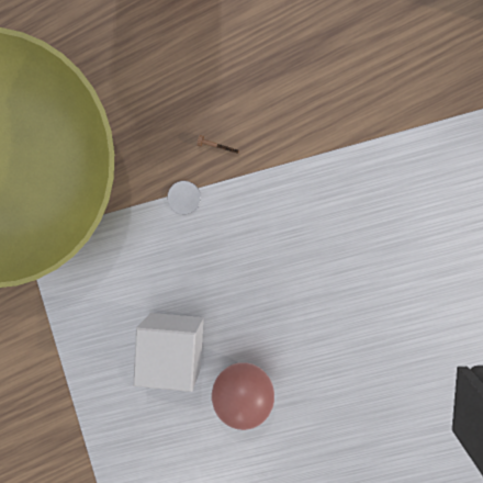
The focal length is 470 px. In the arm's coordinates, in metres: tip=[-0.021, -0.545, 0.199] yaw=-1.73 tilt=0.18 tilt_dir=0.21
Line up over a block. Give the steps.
Block: at (168, 351)
Spot straight below the gripper: (247, 254)
Gap right in the picture ≈ -0.047 m
Gap up in the picture ≈ -0.053 m
Picture right, in the arm's axes = (cos(yaw), sin(yaw)) = (cos(-1.73), sin(-1.73)) = (-0.159, -0.987)
Picture up, in the arm's axes = (-sin(yaw), cos(yaw)) = (0.987, -0.159)
Move = gap right × picture right + gap up × picture up = -0.047 × (-0.159, -0.987) + (-0.053) × (0.987, -0.159) = (-0.045, 0.055) m
Target = tip + move = (-0.021, -0.545) + (-0.045, 0.055) = (-0.066, -0.490) m
Distance to move = √((-0.045)² + 0.055²) = 0.071 m
Lined up to begin with (within 0.02 m)? 0.071 ≥ 0.02, so no
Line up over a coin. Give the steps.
Coin: at (183, 198)
Spot straight below the gripper: (247, 254)
Gap right in the picture ≈ -0.041 m
Gap up in the picture ≈ 0.038 m
Picture right, in the arm's axes = (cos(yaw), sin(yaw)) = (cos(-1.73), sin(-1.73)) = (-0.159, -0.987)
Picture up, in the arm's axes = (-sin(yaw), cos(yaw)) = (0.987, -0.159)
Move = gap right × picture right + gap up × picture up = -0.041 × (-0.159, -0.987) + 0.038 × (0.987, -0.159) = (0.044, 0.034) m
Target = tip + move = (-0.021, -0.545) + (0.044, 0.034) = (0.023, -0.511) m
Distance to move = √(0.044² + 0.034²) = 0.056 m
Lined up to begin with (within 0.02 m)? 0.056 ≥ 0.02, so no
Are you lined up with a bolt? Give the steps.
Bolt: at (216, 145)
Spot straight below the gripper: (247, 254)
Gap right in the picture ≈ -0.017 m
Gap up in the picture ≈ 0.071 m
Picture right, in the arm's axes = (cos(yaw), sin(yaw)) = (cos(-1.73), sin(-1.73)) = (-0.159, -0.987)
Picture up, in the arm's axes = (-sin(yaw), cos(yaw)) = (0.987, -0.159)
Move = gap right × picture right + gap up × picture up = -0.017 × (-0.159, -0.987) + 0.071 × (0.987, -0.159) = (0.073, 0.005) m
Target = tip + move = (-0.021, -0.545) + (0.073, 0.005) = (0.052, -0.540) m
Distance to move = √(0.073² + 0.005²) = 0.073 m
Lined up (within 0.02 m)? 0.073 ≥ 0.02, so no
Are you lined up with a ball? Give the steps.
Ball: at (243, 396)
Spot straight below the gripper: (247, 254)
Gap right in the picture ≈ -0.003 m
Gap up in the picture ≈ -0.080 m
Picture right, in the arm's axes = (cos(yaw), sin(yaw)) = (cos(-1.73), sin(-1.73)) = (-0.159, -0.987)
Picture up, in the arm's axes = (-sin(yaw), cos(yaw)) = (0.987, -0.159)
Move = gap right × picture right + gap up × picture up = -0.003 × (-0.159, -0.987) + (-0.080) × (0.987, -0.159) = (-0.078, 0.016) m
Target = tip + move = (-0.021, -0.545) + (-0.078, 0.016) = (-0.099, -0.529) m
Distance to move = √((-0.078)² + 0.016²) = 0.080 m
Lined up (within 0.02 m)? 0.080 ≥ 0.02, so no
